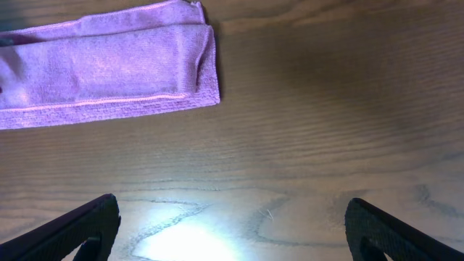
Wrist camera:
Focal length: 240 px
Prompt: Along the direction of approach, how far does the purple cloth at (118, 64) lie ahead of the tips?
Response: About 18 centimeters along the axis.

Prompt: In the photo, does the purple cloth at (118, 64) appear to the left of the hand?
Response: yes

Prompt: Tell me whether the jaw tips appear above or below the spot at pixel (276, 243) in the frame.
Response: The jaw tips appear above the spot at pixel (276, 243) in the frame.

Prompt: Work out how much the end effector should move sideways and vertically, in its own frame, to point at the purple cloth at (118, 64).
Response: Shift 12 centimeters left and 3 centimeters up.

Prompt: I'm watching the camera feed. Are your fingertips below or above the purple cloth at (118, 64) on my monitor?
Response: The fingertips appear below the purple cloth at (118, 64) in the photo.

